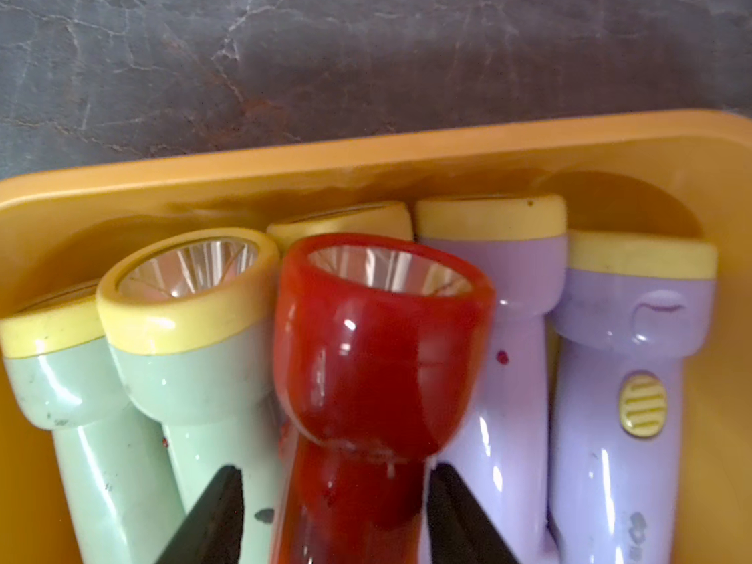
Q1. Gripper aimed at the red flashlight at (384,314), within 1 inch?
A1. No.

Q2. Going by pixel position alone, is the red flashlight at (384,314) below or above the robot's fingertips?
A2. Above.

